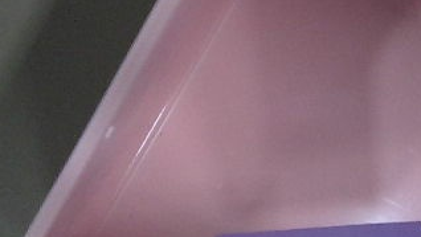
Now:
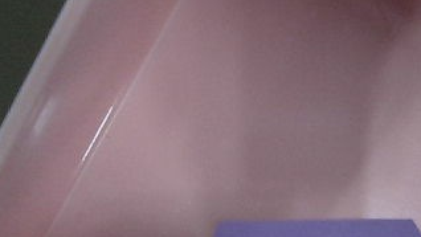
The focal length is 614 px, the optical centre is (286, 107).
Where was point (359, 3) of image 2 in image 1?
[412, 5]
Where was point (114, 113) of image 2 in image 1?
[166, 110]
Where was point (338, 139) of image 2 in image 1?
[386, 141]
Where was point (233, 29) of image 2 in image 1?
[285, 30]
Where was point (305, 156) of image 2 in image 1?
[353, 157]
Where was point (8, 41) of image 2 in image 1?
[66, 38]
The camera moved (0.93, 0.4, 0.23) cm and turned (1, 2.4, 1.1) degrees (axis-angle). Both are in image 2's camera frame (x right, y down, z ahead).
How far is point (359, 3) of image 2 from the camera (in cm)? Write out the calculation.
In image 1: (412, 5)
Lens distortion: small
Corrected for the turn = (412, 5) rotated by (-1, -2.4, -1.1) degrees = (383, 15)
Shift in x = 383 - 359 = 24 px
Pixels from centre = 383 - 286 = 97 px
Depth = (focal length * move right - pixels from centre * move ahead) / shift = (614 * 0.93 - 97 * 0.23) / 24 = (571.02 - 22.31) / 24 = 548.71 / 24 = 22.9 cm
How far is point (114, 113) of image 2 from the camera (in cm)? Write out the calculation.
In image 1: (166, 110)
Lens distortion: small
Corrected for the turn = (166, 110) rotated by (-1, -2.4, -1.1) degrees = (139, 123)
Shift in x = 139 - 114 = 25 px
Pixels from centre = 139 - 286 = -147 px
Depth = (focal length * move right - pixels from centre * move ahead) / shift = (614 * 0.93 - (-147) * 0.23) / 25 = (571.02 - (-33.81)) / 25 = 604.83 / 25 = 24.2 cm
